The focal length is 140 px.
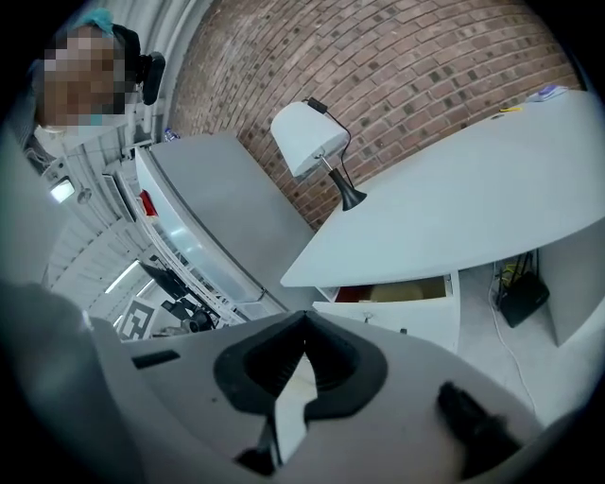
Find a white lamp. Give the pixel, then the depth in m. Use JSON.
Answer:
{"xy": [307, 137], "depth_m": 0.332}

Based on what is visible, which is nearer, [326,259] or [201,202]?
[326,259]

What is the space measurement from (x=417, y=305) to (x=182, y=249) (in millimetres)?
985

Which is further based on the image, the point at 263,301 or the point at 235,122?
the point at 235,122

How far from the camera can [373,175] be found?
63.3 centimetres

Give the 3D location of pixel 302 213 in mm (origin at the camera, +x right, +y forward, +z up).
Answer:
(-8, 968, 189)

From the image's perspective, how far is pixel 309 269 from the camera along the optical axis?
0.318 meters

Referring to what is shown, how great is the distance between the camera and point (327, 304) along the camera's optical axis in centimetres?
32.5

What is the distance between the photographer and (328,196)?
81.2 cm

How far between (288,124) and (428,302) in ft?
1.702

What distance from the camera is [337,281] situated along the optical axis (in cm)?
22.3

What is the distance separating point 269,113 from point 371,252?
90.1 centimetres

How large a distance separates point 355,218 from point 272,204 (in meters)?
0.529

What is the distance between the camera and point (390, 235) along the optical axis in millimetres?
222

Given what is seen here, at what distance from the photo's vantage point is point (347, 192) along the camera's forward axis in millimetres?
454

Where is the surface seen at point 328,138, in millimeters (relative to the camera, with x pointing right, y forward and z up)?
(63, 320, 264)

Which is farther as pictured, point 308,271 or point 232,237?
point 232,237

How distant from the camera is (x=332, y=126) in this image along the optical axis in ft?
1.071
